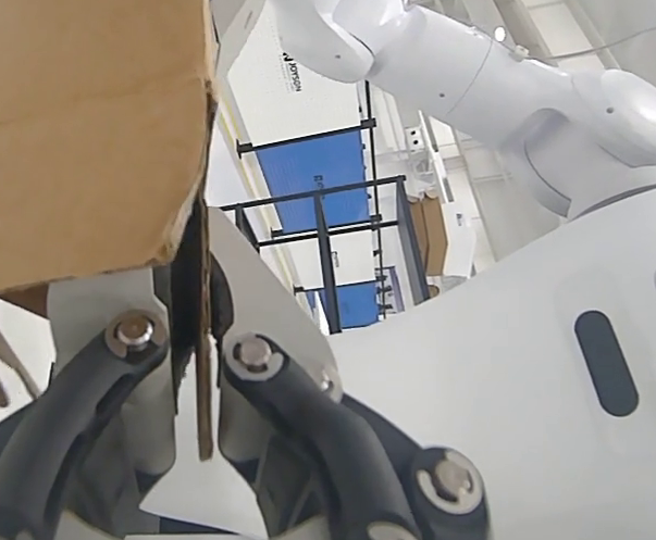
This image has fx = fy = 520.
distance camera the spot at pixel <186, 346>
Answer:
Roughly 11.5 centimetres.
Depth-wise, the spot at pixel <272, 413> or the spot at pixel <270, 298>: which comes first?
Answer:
The spot at pixel <272, 413>.
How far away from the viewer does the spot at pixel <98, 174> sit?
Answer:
8.1 centimetres.
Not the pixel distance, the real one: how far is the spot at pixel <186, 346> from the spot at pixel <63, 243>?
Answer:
Around 4.5 centimetres, point to point.
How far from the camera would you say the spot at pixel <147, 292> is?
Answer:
That's 9.4 centimetres.
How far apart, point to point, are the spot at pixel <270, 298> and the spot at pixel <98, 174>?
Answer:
My estimate is 4.1 centimetres.
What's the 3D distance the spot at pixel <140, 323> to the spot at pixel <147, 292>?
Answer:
I'd say 1.0 centimetres.
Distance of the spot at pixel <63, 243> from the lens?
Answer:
It's about 7.7 centimetres away.
